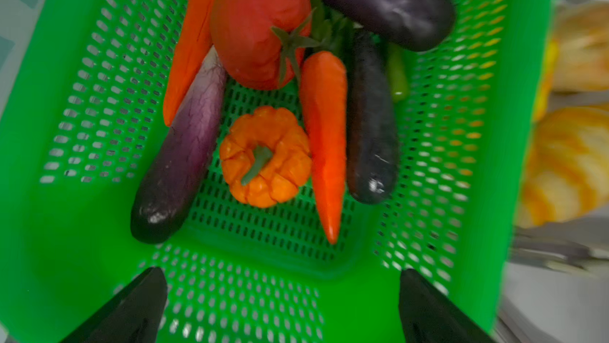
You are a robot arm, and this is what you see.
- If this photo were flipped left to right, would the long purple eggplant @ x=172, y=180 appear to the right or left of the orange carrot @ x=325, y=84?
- Right.
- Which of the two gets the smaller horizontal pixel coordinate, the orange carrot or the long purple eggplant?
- The long purple eggplant.
